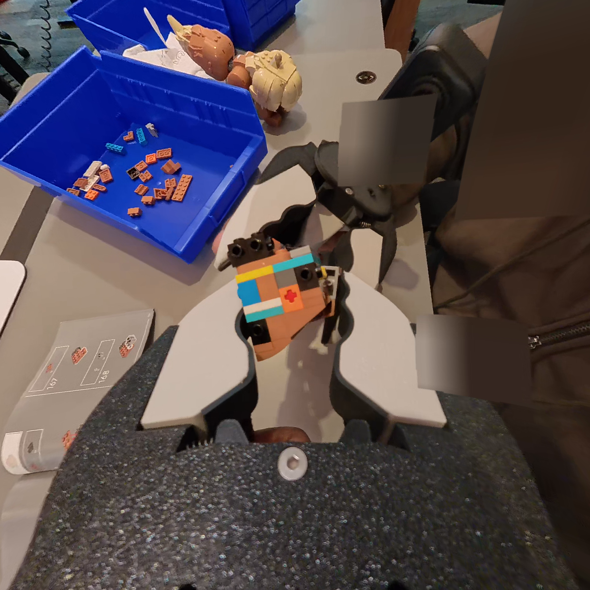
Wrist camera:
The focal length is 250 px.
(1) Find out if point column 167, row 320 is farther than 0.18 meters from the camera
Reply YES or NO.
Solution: YES.
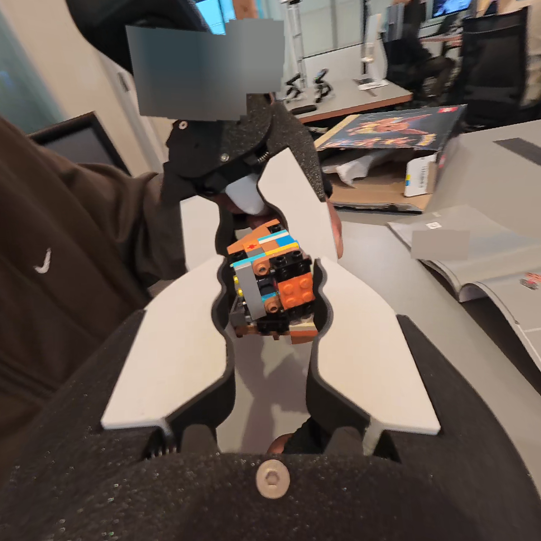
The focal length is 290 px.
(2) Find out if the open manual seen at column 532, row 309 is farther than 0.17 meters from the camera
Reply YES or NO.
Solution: YES.
